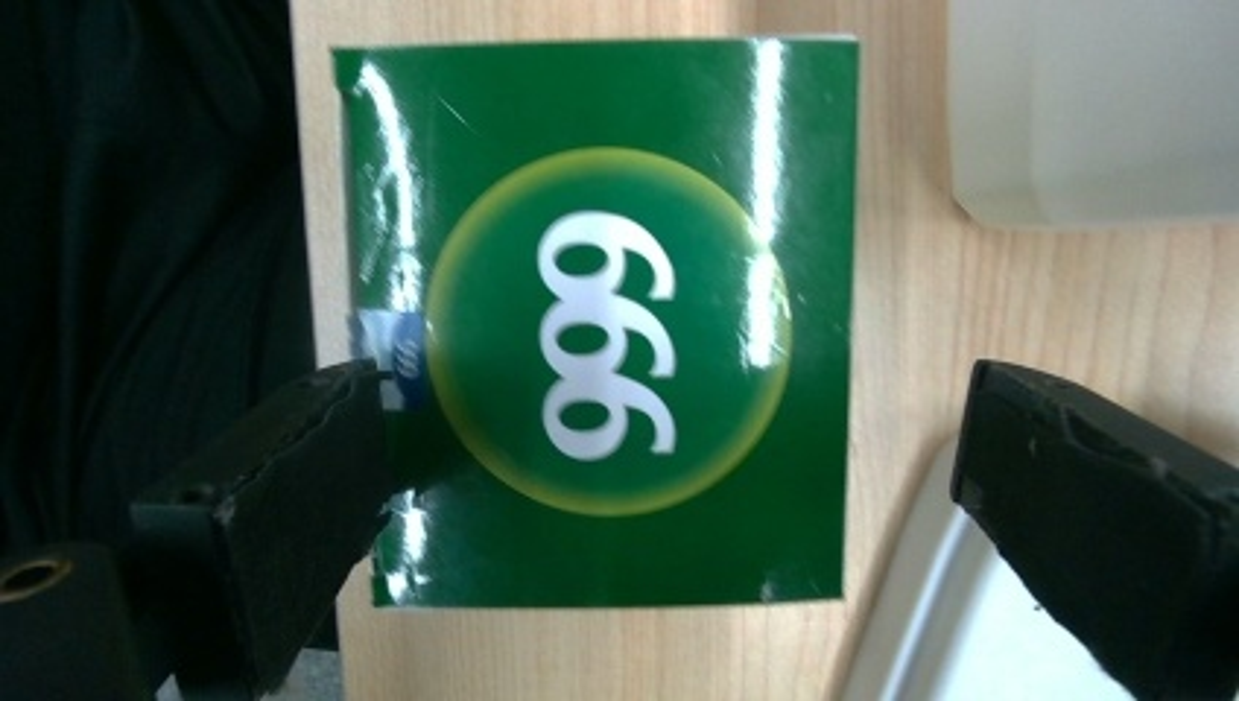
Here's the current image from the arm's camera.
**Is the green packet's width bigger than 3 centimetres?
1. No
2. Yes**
2. Yes

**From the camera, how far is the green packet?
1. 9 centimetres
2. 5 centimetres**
1. 9 centimetres

